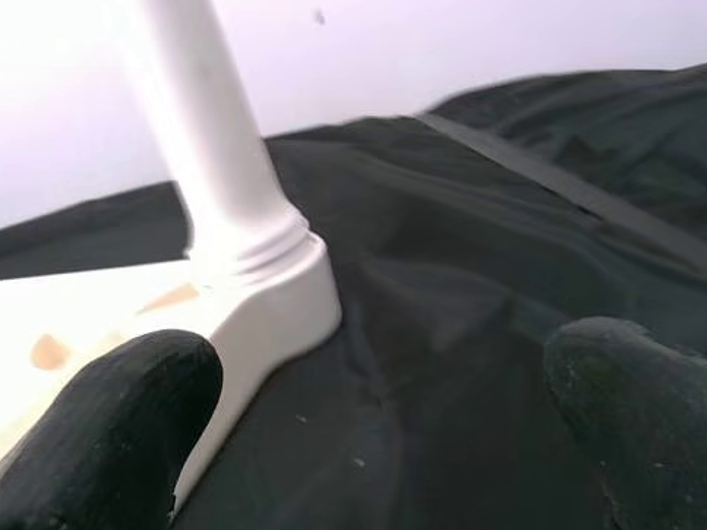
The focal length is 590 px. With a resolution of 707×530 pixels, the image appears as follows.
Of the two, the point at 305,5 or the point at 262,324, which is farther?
the point at 305,5

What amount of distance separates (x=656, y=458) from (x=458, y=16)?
18.88 inches

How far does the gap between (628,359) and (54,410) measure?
7.7 centimetres

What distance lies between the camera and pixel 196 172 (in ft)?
0.760

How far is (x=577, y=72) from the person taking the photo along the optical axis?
1.635ft

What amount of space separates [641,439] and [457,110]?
461mm

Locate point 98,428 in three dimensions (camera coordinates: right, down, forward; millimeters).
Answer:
(-29, 19, 65)

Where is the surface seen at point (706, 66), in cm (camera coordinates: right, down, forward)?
(27.4, -15.4, 47.3)

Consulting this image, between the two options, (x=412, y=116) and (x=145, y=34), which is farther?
(x=412, y=116)

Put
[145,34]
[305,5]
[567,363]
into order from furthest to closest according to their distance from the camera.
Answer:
[305,5], [145,34], [567,363]

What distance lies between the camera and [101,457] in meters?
0.063

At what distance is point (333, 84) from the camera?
51.2cm

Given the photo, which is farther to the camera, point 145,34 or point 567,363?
point 145,34

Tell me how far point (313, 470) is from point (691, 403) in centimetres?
15.4

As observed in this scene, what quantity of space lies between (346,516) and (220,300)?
4.04 inches

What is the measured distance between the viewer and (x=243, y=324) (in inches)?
9.41

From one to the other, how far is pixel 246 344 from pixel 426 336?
7.8cm

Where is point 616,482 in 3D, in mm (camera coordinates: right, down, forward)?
(36, 30, 81)

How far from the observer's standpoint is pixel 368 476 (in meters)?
0.194

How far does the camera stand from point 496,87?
506 mm

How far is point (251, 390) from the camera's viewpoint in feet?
0.809

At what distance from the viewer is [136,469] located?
0.222ft

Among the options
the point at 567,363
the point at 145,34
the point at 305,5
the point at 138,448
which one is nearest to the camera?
the point at 138,448
